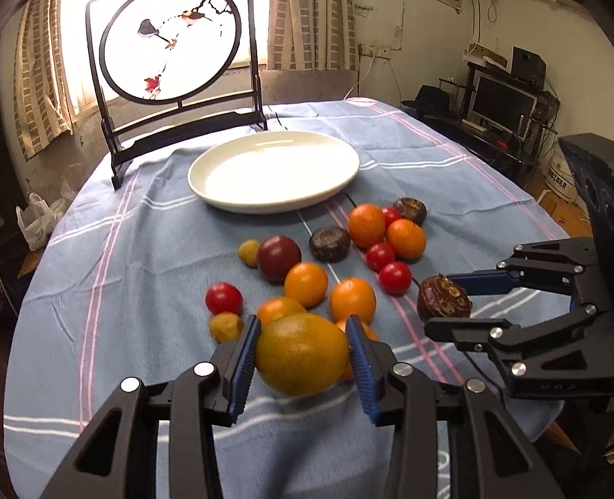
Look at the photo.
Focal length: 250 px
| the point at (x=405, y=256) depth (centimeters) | 24.2 |
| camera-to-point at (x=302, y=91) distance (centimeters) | 110.5 |
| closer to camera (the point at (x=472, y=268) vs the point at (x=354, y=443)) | point at (x=354, y=443) |
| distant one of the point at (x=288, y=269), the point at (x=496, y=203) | point at (x=496, y=203) |
